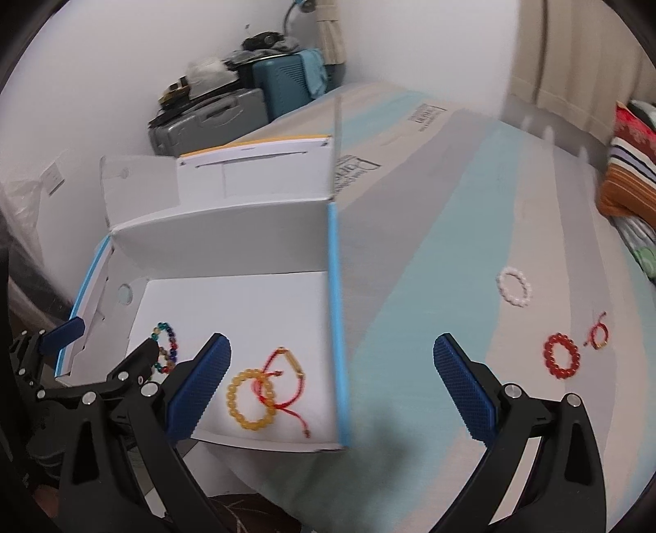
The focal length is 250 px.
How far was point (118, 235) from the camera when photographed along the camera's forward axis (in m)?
0.269

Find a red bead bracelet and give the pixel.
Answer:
(562,356)

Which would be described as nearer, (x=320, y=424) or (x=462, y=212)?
(x=320, y=424)

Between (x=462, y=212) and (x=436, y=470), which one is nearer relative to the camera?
(x=436, y=470)

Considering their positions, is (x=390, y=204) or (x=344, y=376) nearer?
(x=344, y=376)

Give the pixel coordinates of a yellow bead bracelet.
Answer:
(250,400)

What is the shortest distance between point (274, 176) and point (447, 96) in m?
0.966

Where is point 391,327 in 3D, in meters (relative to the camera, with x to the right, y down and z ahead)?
(0.068, 0.072, 0.293)

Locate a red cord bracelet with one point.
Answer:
(287, 381)

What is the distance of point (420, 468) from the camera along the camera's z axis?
0.612 ft

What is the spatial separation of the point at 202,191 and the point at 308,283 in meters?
0.331

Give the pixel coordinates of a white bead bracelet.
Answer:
[515,287]

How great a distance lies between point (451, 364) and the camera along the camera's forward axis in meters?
0.094

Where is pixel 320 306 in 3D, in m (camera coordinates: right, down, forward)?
(-0.019, 0.049, 0.315)

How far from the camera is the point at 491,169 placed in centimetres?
56.5

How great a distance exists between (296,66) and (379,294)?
106.4 cm

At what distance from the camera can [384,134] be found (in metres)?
0.693

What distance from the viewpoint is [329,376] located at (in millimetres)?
259

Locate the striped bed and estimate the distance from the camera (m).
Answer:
[431,254], 0.368 m

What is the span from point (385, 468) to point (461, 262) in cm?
30.4

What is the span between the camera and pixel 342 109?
83.2 cm

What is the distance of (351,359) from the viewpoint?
0.890 feet
